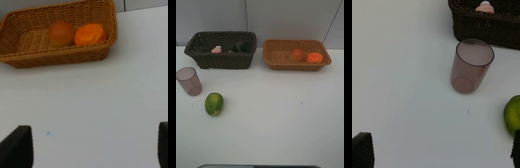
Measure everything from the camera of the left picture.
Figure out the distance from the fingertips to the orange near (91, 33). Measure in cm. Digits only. 41.4
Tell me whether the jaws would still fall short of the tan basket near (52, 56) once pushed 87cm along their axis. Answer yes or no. No.
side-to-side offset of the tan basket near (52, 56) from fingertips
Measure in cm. left by 7.9
